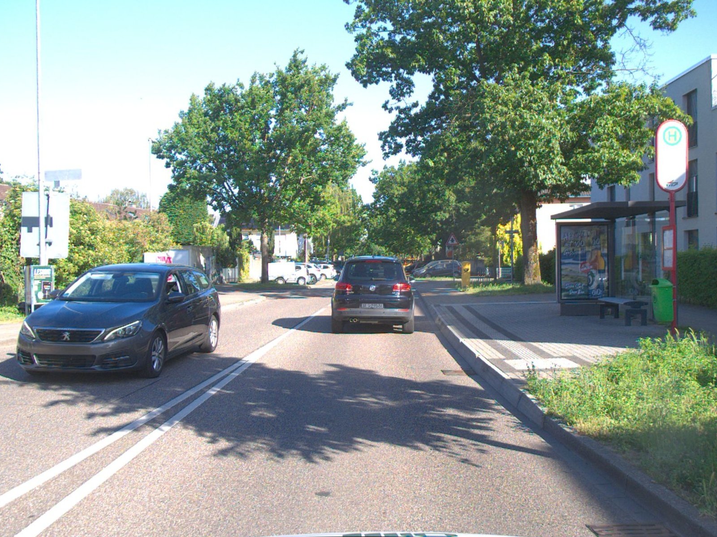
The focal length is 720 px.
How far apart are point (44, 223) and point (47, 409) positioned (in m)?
11.0

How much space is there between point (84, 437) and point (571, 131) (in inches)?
984

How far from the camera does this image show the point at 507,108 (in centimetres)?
2370

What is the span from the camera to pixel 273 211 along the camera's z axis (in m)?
42.9

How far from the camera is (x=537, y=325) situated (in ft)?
49.7

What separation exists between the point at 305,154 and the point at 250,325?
86.1 ft

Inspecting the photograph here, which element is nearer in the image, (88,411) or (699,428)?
(699,428)

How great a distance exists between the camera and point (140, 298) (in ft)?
34.0

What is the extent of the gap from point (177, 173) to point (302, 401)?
37268 millimetres

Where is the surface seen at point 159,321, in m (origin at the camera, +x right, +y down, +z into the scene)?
(-2.73, 0.69, 9.95)

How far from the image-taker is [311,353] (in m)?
12.4

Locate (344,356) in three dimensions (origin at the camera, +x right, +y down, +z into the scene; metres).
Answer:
(-0.24, 1.40, 12.03)

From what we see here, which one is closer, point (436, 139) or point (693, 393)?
point (693, 393)

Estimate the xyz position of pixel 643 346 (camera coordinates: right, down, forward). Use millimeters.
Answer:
(4010, 1049, 10173)

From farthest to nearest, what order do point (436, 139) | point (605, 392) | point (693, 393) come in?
1. point (436, 139)
2. point (605, 392)
3. point (693, 393)

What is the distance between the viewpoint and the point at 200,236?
61.8 metres

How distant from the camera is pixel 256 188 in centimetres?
4337

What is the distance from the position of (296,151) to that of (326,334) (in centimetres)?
2707

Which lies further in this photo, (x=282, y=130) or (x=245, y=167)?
(x=282, y=130)

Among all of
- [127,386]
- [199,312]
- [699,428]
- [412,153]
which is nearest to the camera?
[699,428]

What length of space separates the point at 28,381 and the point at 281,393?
3.30 metres

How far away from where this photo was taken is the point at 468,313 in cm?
1911

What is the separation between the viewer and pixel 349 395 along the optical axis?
339 inches
